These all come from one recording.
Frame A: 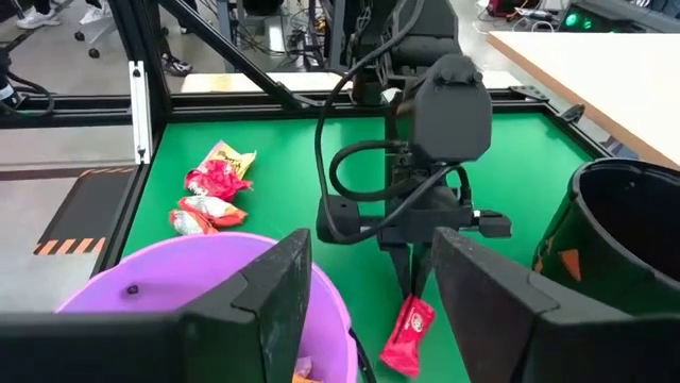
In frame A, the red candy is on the left.
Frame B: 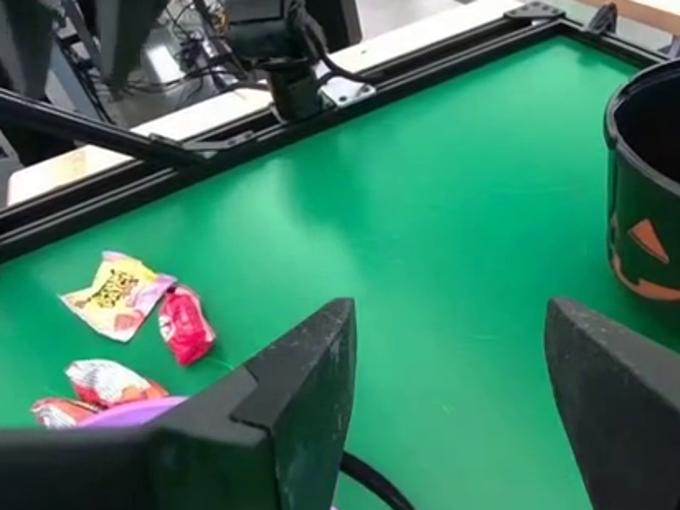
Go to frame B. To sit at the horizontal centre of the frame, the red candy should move right.
